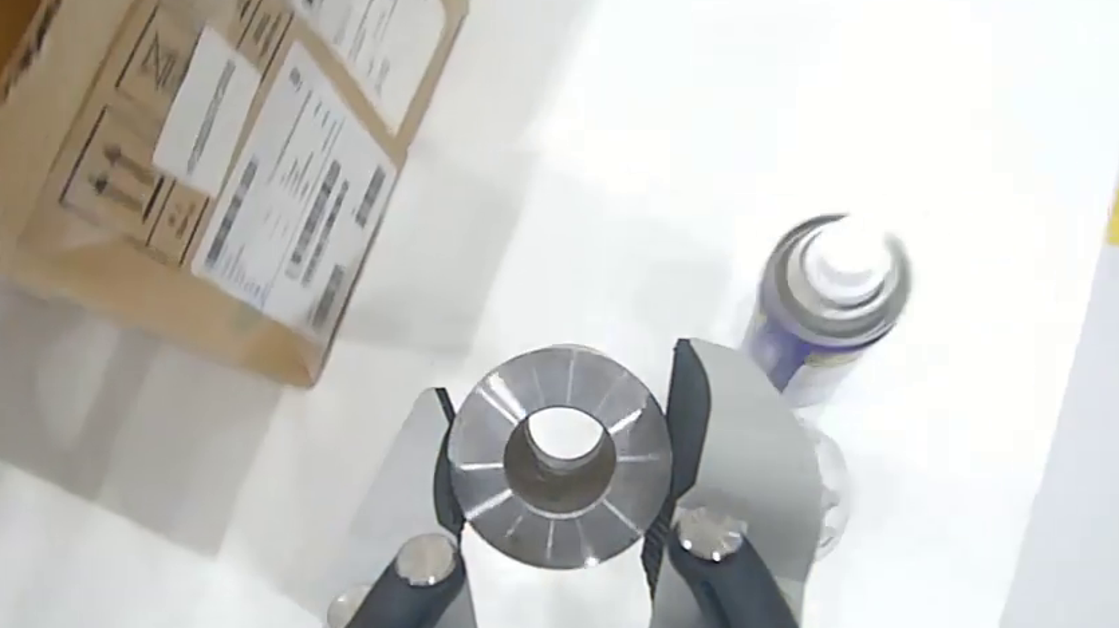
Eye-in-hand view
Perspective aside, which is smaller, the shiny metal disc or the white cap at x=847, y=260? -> the white cap
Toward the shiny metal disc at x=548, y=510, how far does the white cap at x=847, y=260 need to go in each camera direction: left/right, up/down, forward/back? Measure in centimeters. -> 8.4 cm to the left; 5.6 cm down; 7.7 cm back
